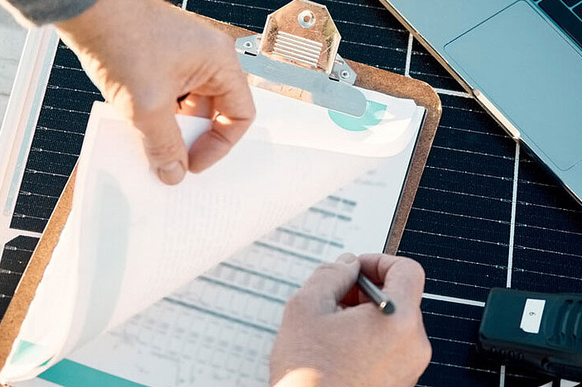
> Length of the metal clipboard clip @ (301, 59) (longest side)?
About 97 millimeters
> Please give distance of the curled paper page @ (189, 216) from the laptop trackpad @ (541, 83).
About 291 millimeters
